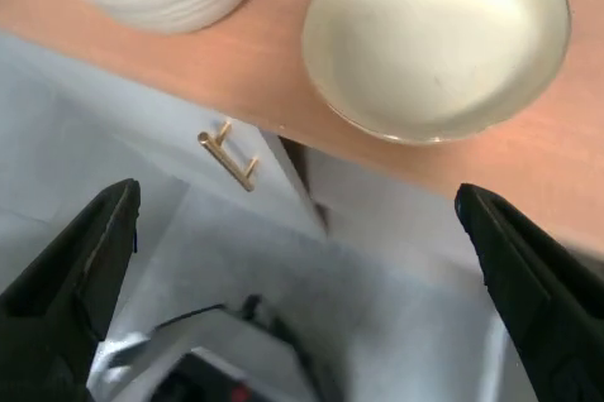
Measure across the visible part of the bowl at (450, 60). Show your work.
Physical span ≈ 13.9 cm
Opposite edges: (304, 60), (562, 60)
Span in the image = 562 − 304 = 258 px
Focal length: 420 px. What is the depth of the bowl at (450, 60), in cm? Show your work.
Depth = focal length × physical span ÷ span in the image = 420 × 13.9 ÷ 258 = 22.6 cm
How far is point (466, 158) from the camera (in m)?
0.228
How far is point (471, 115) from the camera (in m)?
0.237
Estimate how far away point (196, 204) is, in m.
1.093
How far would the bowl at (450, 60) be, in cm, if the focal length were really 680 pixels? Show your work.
Depth = focal length × physical span ÷ span in the image = 680 × 13.9 ÷ 258 = 36.6 cm
